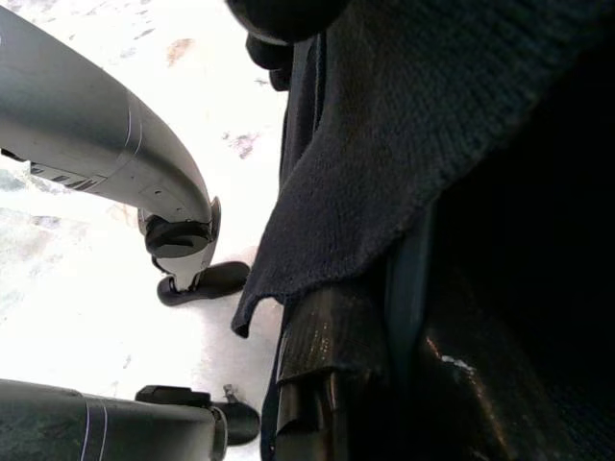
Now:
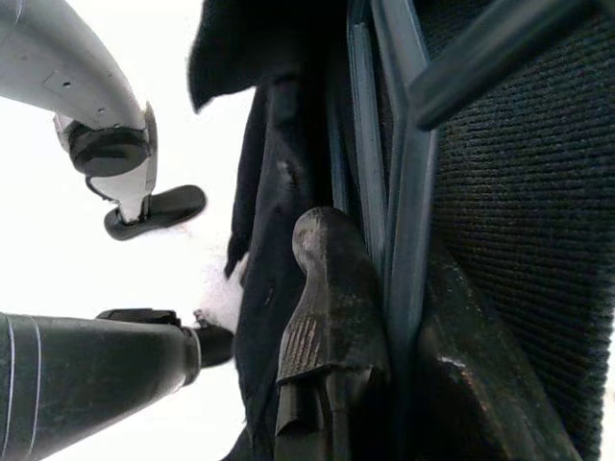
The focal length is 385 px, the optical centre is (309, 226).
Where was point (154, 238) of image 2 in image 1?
[198, 308]
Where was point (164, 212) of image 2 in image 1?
[212, 284]
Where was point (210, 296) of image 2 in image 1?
[242, 372]
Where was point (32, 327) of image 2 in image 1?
[102, 411]
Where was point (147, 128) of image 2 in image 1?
[212, 221]
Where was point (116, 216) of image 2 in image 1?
[169, 283]
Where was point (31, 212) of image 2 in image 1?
[96, 270]
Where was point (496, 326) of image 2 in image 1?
on the gripper
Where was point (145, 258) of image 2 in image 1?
[188, 326]
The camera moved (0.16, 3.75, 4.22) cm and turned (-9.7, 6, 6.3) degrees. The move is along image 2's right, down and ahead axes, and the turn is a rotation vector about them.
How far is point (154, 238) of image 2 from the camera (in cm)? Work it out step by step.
Same point in image 1: (198, 308)
Lens distortion: small
With the camera's turn undone = (198, 308) rotated by (9.7, -6, -6.3) degrees = (162, 257)
Parallax in y = 257 - 238 = 19 px
Pixels from centre = 257 - 226 = 31 px
Depth = (focal length * move down - pixels from centre * move ahead) / parallax = (385 * 3.75 - 31 * 4.22) / 19 = (1443.75 - 130.82) / 19 = 1312.93 / 19 = 69.1 cm
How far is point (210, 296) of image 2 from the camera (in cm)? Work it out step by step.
Same point in image 1: (242, 372)
Lens distortion: small
With the camera's turn undone = (242, 372) rotated by (9.7, -6, -6.3) degrees = (217, 312)
Parallax in y = 312 - 296 = 16 px
Pixels from centre = 312 - 226 = 86 px
Depth = (focal length * move down - pixels from centre * move ahead) / parallax = (385 * 3.75 - 86 * 4.22) / 16 = (1443.75 - 362.92) / 16 = 1080.83 / 16 = 67.6 cm
